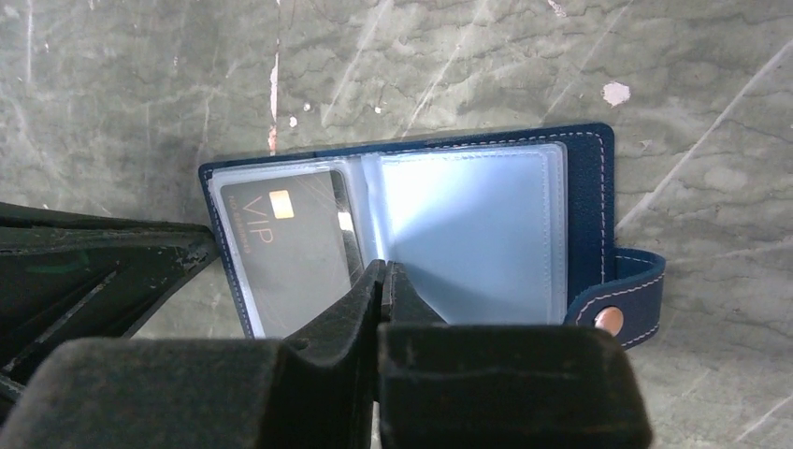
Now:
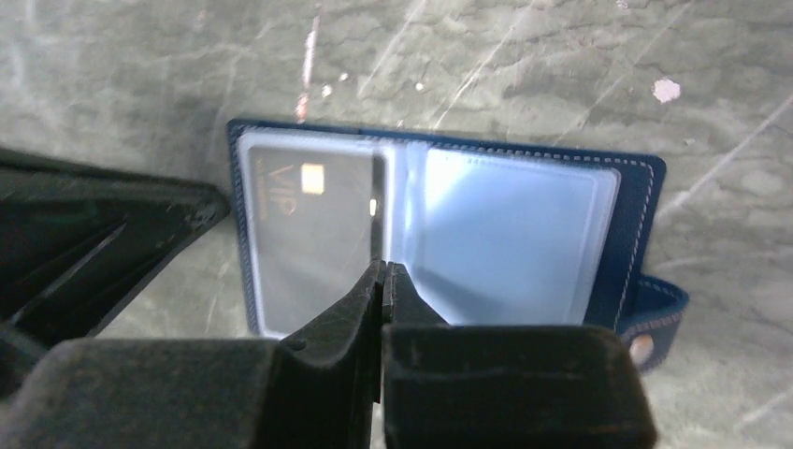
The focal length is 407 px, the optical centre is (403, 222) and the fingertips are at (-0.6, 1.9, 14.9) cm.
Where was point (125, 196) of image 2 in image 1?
[116, 244]
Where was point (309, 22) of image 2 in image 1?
[271, 59]
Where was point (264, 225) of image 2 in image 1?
[248, 258]
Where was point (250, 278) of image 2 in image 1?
[245, 313]
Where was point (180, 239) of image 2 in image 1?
[173, 281]
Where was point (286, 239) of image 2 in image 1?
[271, 268]
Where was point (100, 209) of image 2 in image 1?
[92, 257]
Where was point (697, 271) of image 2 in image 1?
[674, 274]
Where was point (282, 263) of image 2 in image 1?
[272, 292]
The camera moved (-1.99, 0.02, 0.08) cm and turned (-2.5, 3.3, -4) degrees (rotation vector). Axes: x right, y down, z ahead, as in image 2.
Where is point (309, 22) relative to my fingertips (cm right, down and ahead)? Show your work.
Same point in image 1: (271, 59)
Lens distortion: small
Corrected for the turn = (271, 59) rotated by (2.5, -3.3, 4) degrees = (255, 24)
Shift in x = 255 − 309 = -54 px
Pixels from centre = 255 − 403 = -148 px
Depth = (focal length × move right − pixels from centre × move ahead) / shift = (407 × (-1.99) − (-148) × 0.08) / (-54) = (-809.93 − (-11.84)) / (-54) = -798.09 / (-54) = 14.8 cm
Right of the camera = (x − centre x) × depth / focal length = (309 − 403) × 14.8 / 407 = -3.4 cm
Down from the camera = (y − centre y) × depth / focal length = (22 − 222) × 14.8 / 407 = -7.3 cm
Offset = (right, down, depth) − fingertips = (-3.4, -7.3, 14.8) − (-0.6, 1.9, 14.9) = (-2.8, -9.2, -0.1) cm
Between the fingers? no
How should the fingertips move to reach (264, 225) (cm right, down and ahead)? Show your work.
Same point in image 1: (248, 258)
Lens distortion: small
Corrected for the turn = (248, 258) rotated by (2.5, -3.3, 4) degrees = (219, 229)
Shift in x = 219 − 264 = -45 px
Pixels from centre = 219 − 403 = -184 px
Depth = (focal length × move right − pixels from centre × move ahead) / shift = (407 × (-1.99) − (-184) × 0.08) / (-45) = (-809.93 − (-14.72)) / (-45) = -795.21 / (-45) = 17.7 cm
Right of the camera = (x − centre x) × depth / focal length = (264 − 403) × 17.7 / 407 = -6.0 cm
Down from the camera = (y − centre y) × depth / focal length = (225 − 222) × 17.7 / 407 = 0.1 cm
Offset = (right, down, depth) − fingertips = (-6.0, 0.1, 17.7) − (-0.6, 1.9, 14.9) = (-5.4, -1.8, 2.8) cm
Between the fingers? no
